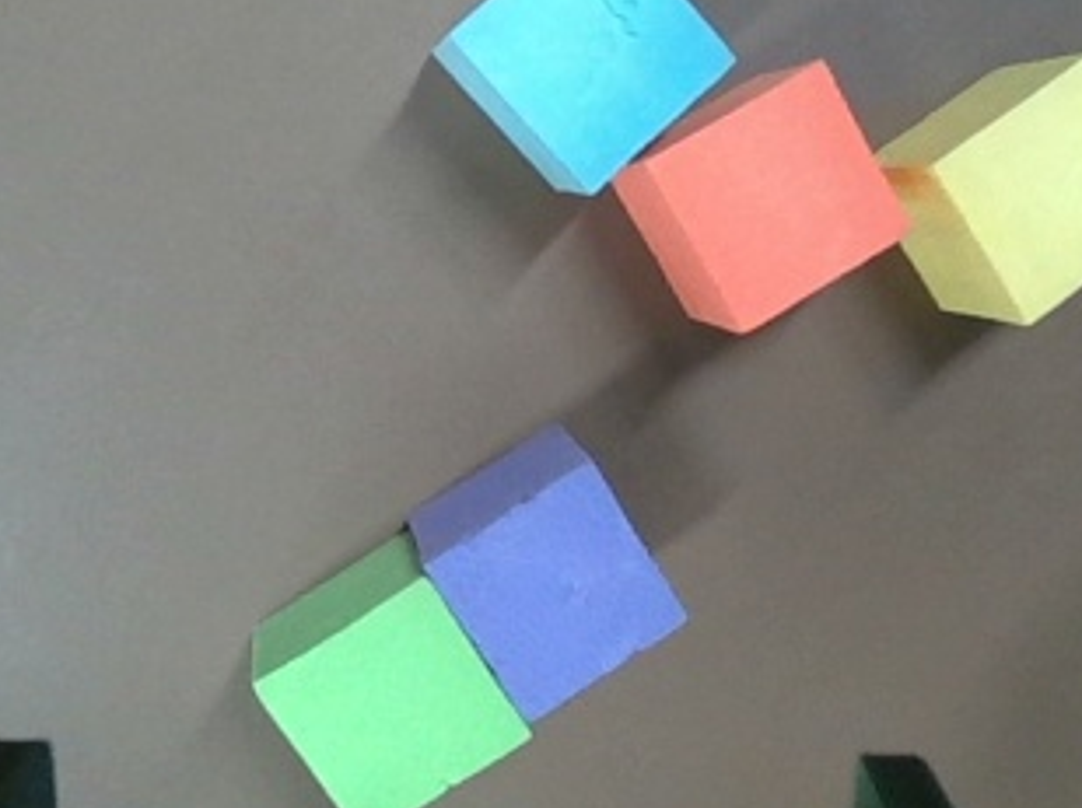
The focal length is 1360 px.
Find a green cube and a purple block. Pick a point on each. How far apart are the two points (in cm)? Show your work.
Green cube: at (372, 680), depth ~ 39.5 cm
Purple block: at (537, 557), depth ~ 39.9 cm
Gap across the image ~ 5.9 cm
Depth gap = 39.9 - 39.5 = 0.4 cm
Total distance = sqrt(gap across the image**2 + depth gap**2) = sqrt(5.9**2 + 0.4**2) = 5.9 cm
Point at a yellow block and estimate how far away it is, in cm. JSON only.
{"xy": [1027, 183], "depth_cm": 41.3}
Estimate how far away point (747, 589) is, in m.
0.47
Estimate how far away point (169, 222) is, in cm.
43.2
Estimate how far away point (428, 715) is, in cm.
39.8
